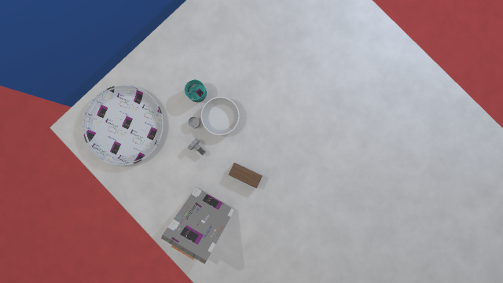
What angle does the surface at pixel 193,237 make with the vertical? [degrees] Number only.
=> 45
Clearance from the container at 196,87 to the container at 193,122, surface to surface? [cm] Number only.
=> 4.4
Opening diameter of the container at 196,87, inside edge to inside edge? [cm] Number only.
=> 5.6
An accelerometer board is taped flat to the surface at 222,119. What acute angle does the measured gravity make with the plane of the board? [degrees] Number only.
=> 90
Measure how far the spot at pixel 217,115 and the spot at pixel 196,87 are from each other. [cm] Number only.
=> 10.4
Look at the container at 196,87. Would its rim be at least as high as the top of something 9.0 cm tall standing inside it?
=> No
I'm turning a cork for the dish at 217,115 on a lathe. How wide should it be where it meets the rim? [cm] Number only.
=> 10.5
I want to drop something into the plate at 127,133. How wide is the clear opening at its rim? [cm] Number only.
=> 22.8
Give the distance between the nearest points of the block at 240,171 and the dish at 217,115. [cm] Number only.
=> 8.5
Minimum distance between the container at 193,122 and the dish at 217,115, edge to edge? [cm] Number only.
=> 1.0
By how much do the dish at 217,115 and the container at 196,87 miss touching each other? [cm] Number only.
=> 1.7
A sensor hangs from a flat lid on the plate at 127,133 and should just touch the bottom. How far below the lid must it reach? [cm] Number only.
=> 2.0
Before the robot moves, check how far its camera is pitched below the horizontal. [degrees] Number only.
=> 86
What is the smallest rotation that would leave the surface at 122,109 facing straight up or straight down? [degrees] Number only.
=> 0
